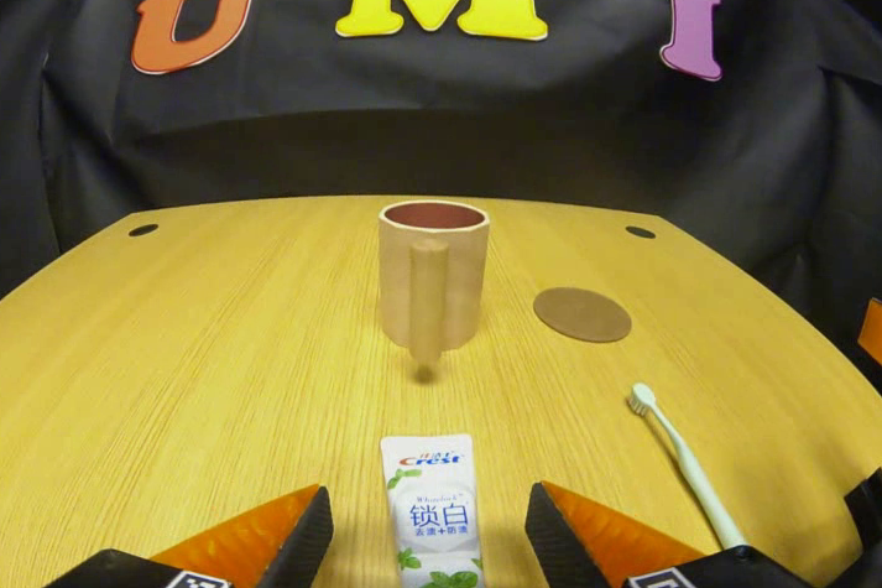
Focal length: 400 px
Taking the beige cup at (439, 261) as the reference, is the round coaster at (577, 311) closer or farther from the camera's point of view? Return JSON.
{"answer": "farther"}

As the image shows it, is the beige cup at (439, 261) left or right of the round coaster at (577, 311)? Return JSON.
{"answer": "left"}

Compared with 9 cm, is the beige cup at (439, 261) narrower? Return JSON.
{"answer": true}

